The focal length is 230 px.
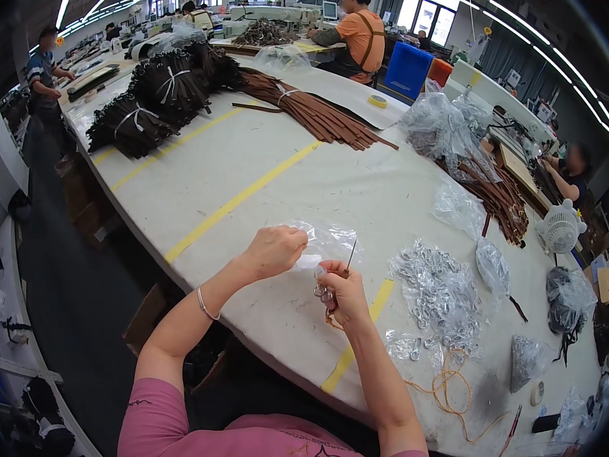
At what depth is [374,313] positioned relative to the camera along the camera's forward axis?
1.408 feet

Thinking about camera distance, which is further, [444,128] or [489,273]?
[444,128]

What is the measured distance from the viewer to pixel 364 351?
0.983 feet

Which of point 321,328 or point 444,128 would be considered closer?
point 321,328

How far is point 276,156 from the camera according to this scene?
2.092 feet

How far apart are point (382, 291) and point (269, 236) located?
27.3 centimetres

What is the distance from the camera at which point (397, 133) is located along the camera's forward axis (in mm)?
810

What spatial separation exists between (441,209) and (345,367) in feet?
1.630

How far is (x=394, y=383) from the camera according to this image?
10.55 inches

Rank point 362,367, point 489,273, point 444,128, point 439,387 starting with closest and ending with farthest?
point 362,367 < point 439,387 < point 489,273 < point 444,128

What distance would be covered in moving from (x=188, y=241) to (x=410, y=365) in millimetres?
518

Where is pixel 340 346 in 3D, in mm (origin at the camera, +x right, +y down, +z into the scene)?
(67, 212, 380)

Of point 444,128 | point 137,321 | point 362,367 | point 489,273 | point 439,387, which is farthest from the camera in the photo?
point 444,128

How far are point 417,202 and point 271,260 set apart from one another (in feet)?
1.586

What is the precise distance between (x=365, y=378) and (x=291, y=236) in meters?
0.245

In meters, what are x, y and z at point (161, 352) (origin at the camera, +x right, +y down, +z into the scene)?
(-0.187, 0.162, 0.231)

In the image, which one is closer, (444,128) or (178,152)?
(178,152)

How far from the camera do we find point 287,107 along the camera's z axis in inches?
30.04

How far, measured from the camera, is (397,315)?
1.399ft

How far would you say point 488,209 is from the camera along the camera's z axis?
65.1 centimetres

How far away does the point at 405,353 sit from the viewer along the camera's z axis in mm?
379

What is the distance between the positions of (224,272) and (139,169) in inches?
19.23

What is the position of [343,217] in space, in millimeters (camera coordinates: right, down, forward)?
(91, -25, 544)
